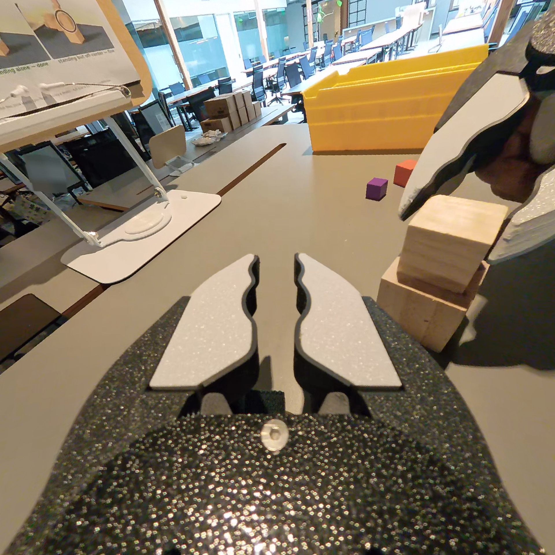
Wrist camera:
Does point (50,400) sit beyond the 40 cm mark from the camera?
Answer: No.
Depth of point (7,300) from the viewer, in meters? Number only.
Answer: 0.305
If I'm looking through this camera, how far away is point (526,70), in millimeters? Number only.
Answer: 130
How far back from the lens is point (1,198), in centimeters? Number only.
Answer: 393.7
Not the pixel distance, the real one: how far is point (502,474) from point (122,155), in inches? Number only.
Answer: 107.1
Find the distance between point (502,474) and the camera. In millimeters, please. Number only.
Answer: 120
